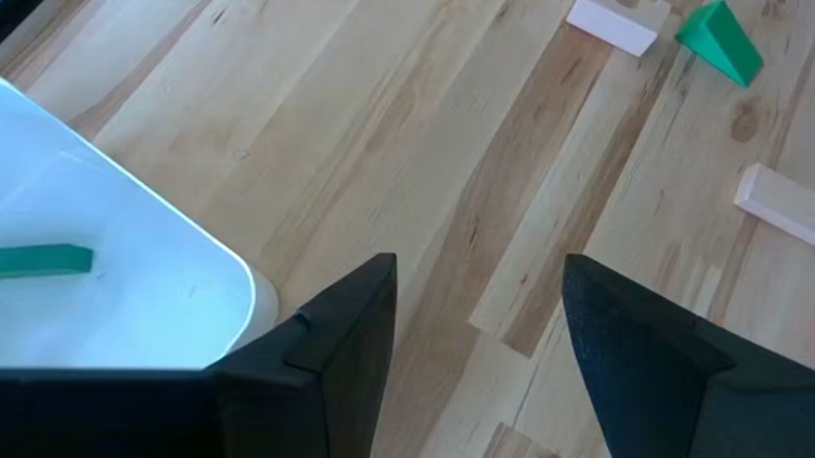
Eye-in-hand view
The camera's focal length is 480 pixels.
The gripper's maximum opening is 0.02m. Is the green block at (x=713, y=34) too wide to go between the fingers? Write 1 for yes and 0 for no.

1

The direction from the plain wooden block at (x=785, y=204) to the green block at (x=713, y=34) in the image: down or up?

Up

